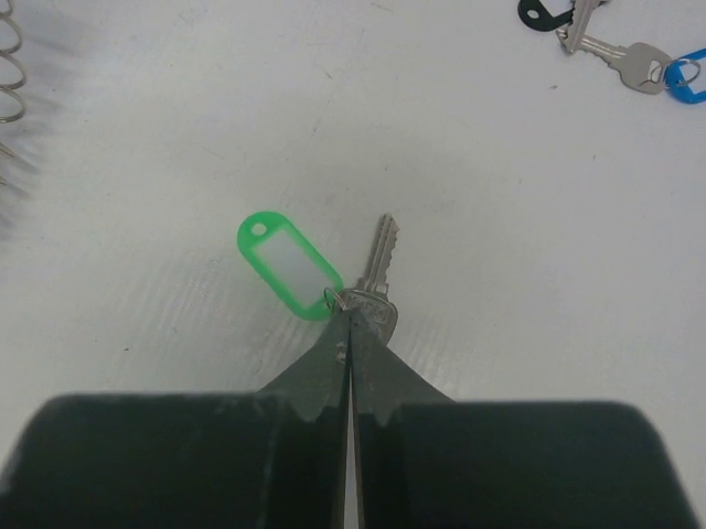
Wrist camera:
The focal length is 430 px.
<question>how wide the green tag is? Say it as you would aloud.</question>
<answer>two centimetres</answer>
<question>Give me the depth of the green tag. Say it as you would aloud.</question>
<answer>sixteen centimetres</answer>
<question>How long is the green tag physically? Say it as you would aloud.</question>
<answer>five centimetres</answer>
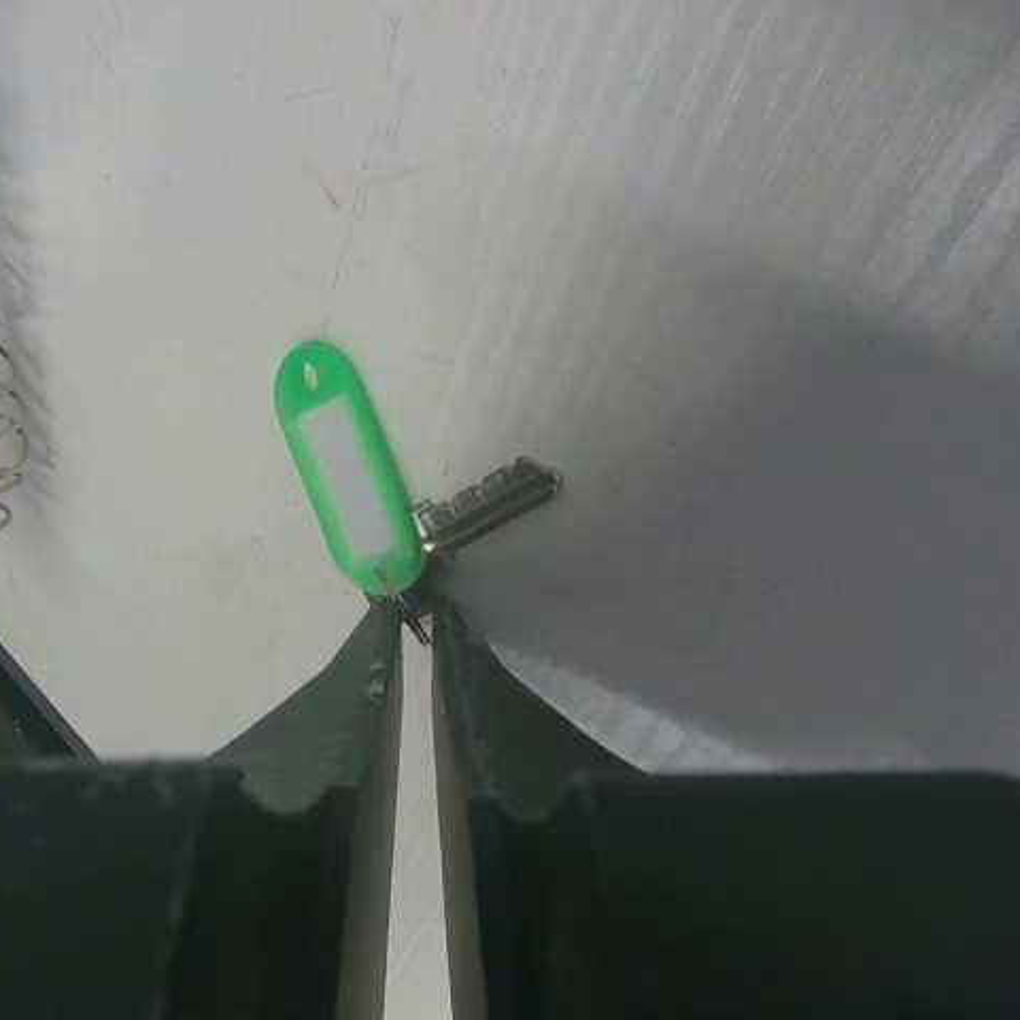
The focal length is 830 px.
<question>Give me the depth of the green-tagged key. Say it as you would aloud.</question>
<answer>fifteen centimetres</answer>
<question>How long is the green-tagged key physically? Say it as you would aloud.</question>
<answer>five centimetres</answer>
